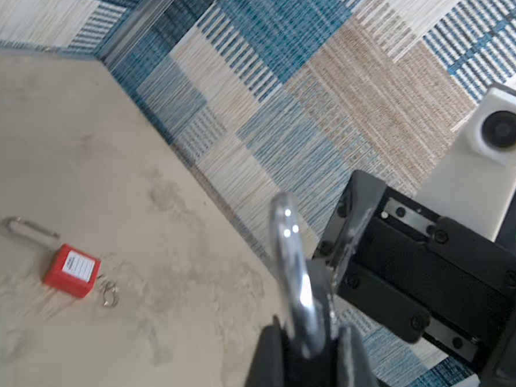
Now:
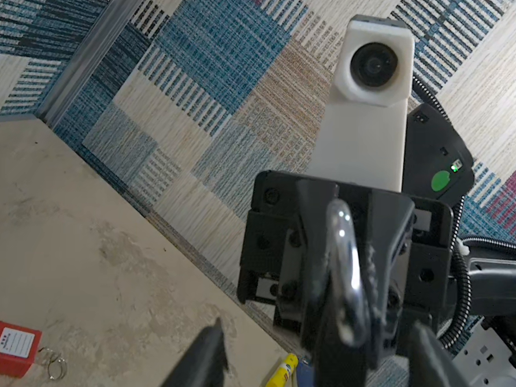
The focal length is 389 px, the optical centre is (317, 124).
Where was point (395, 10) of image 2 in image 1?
[462, 1]
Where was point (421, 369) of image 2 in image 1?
on the gripper
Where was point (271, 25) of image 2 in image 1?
[333, 0]
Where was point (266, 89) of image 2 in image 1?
[320, 64]
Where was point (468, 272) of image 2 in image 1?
moved
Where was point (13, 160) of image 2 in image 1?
[77, 97]
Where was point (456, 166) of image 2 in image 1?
moved
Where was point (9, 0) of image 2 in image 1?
out of view
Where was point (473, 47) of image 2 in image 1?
out of view
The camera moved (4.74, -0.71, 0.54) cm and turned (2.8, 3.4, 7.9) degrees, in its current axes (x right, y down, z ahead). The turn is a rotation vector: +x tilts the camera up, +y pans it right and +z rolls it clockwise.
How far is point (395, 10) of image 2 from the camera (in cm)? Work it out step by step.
Match in image 1: (462, 1)
Lens distortion: small, but non-square pixels can throw off triangulation
Estimated depth: about 72.8 cm
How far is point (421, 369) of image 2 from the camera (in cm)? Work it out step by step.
Match in image 1: it moves with the camera, so can't triangulate
Estimated depth: about 8.0 cm
